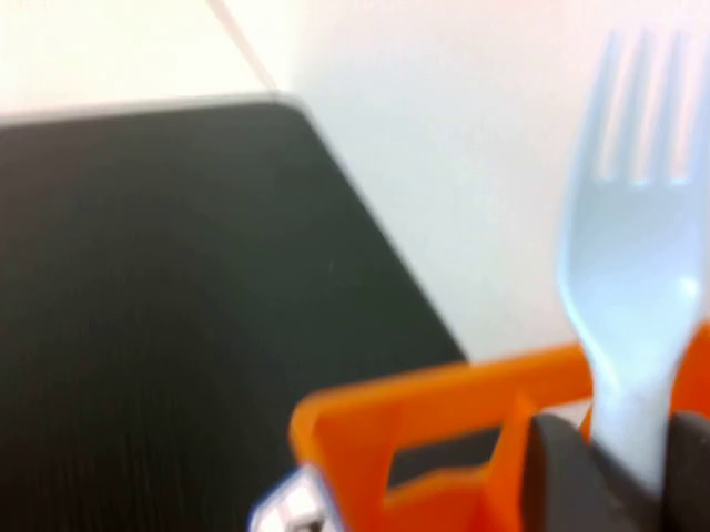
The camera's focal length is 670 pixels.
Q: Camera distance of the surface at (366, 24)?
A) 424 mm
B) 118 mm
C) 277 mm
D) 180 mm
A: A
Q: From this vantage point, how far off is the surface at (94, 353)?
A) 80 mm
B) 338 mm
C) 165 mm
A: B
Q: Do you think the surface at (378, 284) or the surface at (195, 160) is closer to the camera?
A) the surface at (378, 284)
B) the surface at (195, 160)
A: A
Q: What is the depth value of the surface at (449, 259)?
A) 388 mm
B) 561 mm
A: A
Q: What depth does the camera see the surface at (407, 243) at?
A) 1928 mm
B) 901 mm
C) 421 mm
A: C
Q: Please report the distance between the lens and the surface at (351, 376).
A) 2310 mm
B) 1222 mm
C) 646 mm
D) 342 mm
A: D
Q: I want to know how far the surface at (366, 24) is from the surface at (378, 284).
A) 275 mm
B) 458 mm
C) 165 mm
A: C
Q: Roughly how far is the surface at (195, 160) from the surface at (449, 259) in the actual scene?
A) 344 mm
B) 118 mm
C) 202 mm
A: C
